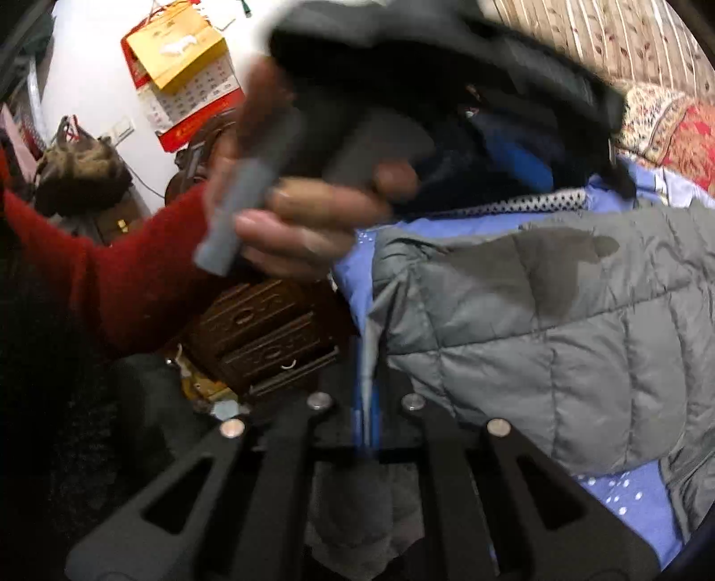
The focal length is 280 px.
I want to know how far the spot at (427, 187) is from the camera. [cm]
48.5 cm
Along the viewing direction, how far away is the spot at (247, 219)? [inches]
3.9 in
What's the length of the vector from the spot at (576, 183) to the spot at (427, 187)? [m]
0.284 m
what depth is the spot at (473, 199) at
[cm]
44.9 cm
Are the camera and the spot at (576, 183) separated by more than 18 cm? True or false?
true
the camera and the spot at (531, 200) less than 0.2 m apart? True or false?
false
